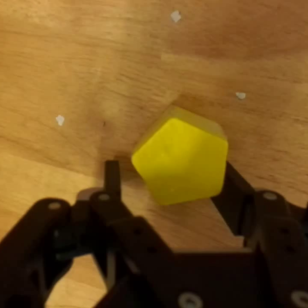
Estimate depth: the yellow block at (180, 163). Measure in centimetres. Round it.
14 centimetres

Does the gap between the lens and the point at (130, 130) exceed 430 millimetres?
no

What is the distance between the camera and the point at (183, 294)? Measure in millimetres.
70 millimetres

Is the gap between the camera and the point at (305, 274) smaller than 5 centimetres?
no

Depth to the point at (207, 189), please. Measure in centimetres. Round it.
15 centimetres

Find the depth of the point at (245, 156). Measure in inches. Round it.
7 inches

